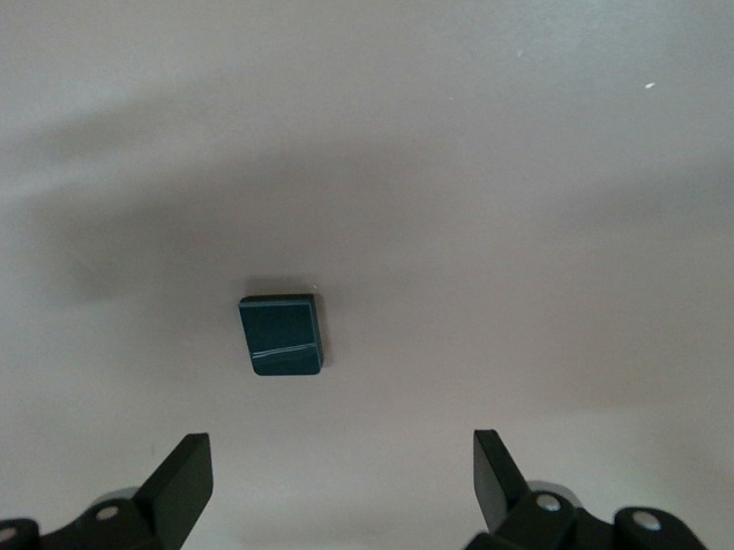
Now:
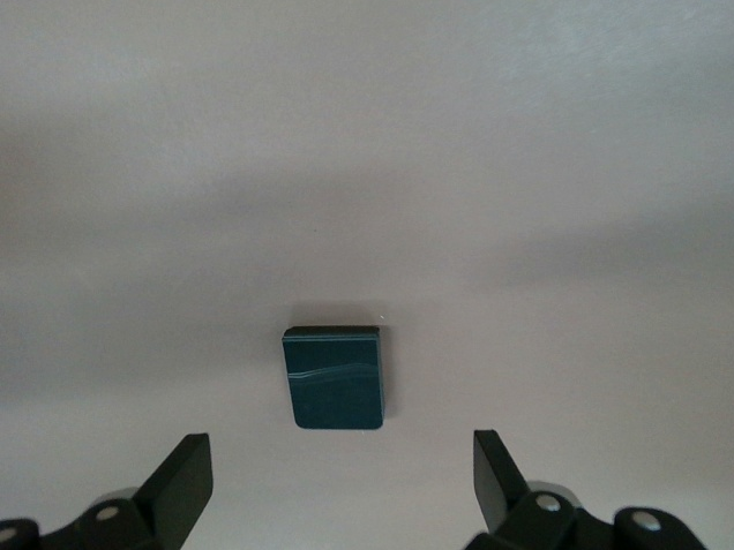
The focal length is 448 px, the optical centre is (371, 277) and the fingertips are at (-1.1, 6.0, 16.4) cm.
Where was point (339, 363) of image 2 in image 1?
[283, 323]
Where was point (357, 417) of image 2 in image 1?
[301, 366]
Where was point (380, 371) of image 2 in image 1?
[315, 330]
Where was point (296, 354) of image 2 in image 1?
[250, 317]
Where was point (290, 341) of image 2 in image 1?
[245, 307]
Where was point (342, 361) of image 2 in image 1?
[285, 322]
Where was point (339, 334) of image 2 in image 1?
[282, 301]
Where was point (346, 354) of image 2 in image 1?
[289, 317]
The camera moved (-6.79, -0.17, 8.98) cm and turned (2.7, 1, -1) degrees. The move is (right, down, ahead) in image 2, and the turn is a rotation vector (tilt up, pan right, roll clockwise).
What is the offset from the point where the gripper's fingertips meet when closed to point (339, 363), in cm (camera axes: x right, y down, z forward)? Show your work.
Same point in image 1: (283, 323)
Lens distortion: small
Without the rotation = (283, 323) rotated by (-2.7, -1, 1) degrees = (273, 343)
Parallax in x = 273 − 339 = -66 px
Pixels from centre = 273 − 371 = -98 px
Depth = (focal length × move right − pixels from centre × move ahead) / parallax = (448 × (-6.79) − (-98) × 8.98) / (-66) = (-3041.92 − (-880.04)) / (-66) = -2161.88 / (-66) = 32.8 cm
Right of the camera = (x − centre x) × depth / focal length = (339 − 371) × 32.8 / 448 = -2.3 cm
Down from the camera = (y − centre y) × depth / focal length = (363 − 277) × 32.8 / 448 = 6.3 cm
From the fingertips = (right, down, depth) − fingertips = (-2.3, 6.3, 32.8) − (-1.1, 6.0, 16.4) = (-1.2, 0.3, 16.4) cm
Between the fingers? no
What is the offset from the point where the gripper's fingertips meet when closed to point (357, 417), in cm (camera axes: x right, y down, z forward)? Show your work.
Same point in image 1: (301, 366)
Lens distortion: small
Without the rotation = (301, 366) rotated by (-2.7, -1, 1) degrees = (290, 387)
Parallax in x = 290 − 357 = -67 px
Pixels from centre = 290 − 371 = -81 px
Depth = (focal length × move right − pixels from centre × move ahead) / parallax = (448 × (-6.79) − (-81) × 8.98) / (-67) = (-3041.92 − (-727.38)) / (-67) = -2314.54 / (-67) = 34.5 cm
Right of the camera = (x − centre x) × depth / focal length = (357 − 371) × 34.5 / 448 = -1.1 cm
Down from the camera = (y − centre y) × depth / focal length = (417 − 277) × 34.5 / 448 = 10.8 cm
From the fingertips = (right, down, depth) − fingertips = (-1.1, 10.8, 34.5) − (-1.1, 6.0, 16.4) = (0.0, 4.8, 18.1) cm
Between the fingers? no
